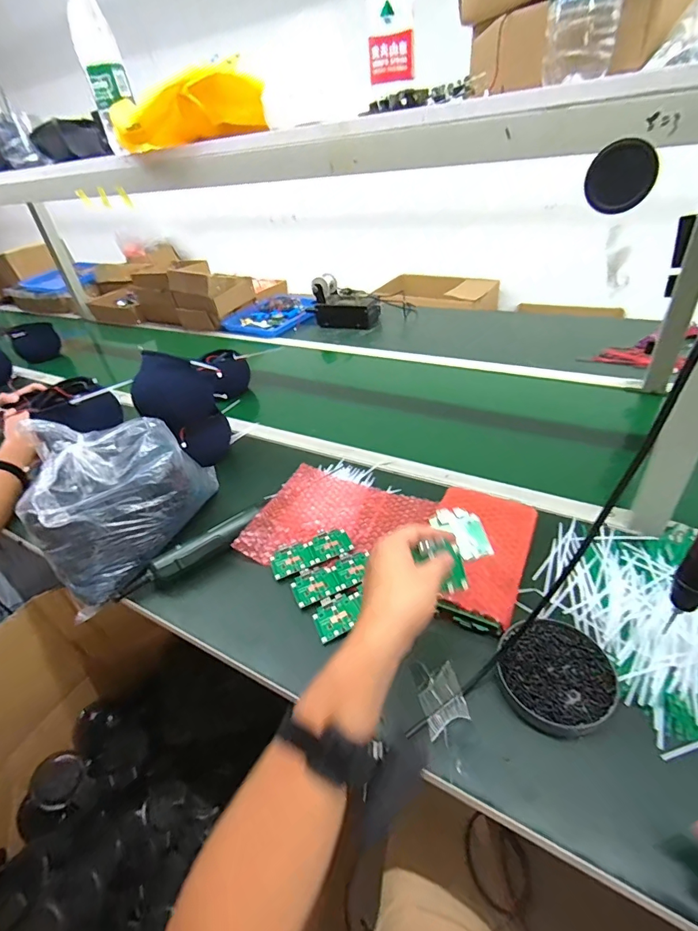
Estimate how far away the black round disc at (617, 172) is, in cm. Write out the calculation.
Endpoints: (621, 139), (621, 214)
Actual size ≈ 7.5 cm
Size in the image = 214 - 139 = 75 px
Focal length ≈ 430 px
Distance from the camera = focal length · actual size / size in the image = 430 · 7.5 / 75 = 43.0 cm
